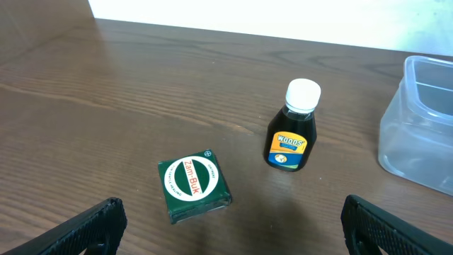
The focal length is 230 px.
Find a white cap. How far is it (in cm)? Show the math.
Location: (304, 89)
Edge pixels: (298, 112), (307, 79)
Apparent span = √((307 − 298)² + (112 − 79)²) = 34 px
Actual span ≈ 3.3 cm
Depth = focal length × actual span ÷ apparent span = 230 × 3.3 ÷ 34 = 22.3 cm
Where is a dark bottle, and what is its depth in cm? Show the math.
Location: (291, 128)
Edge pixels: (275, 116), (315, 133)
Apparent span = √((315 − 275)² + (133 − 116)²) = 43 px
Actual span ≈ 4.6 cm
Depth = focal length × actual span ÷ apparent span = 230 × 4.6 ÷ 43 = 24.6 cm
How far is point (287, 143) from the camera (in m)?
0.249
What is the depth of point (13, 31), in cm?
46.7
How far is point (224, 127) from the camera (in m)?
0.336
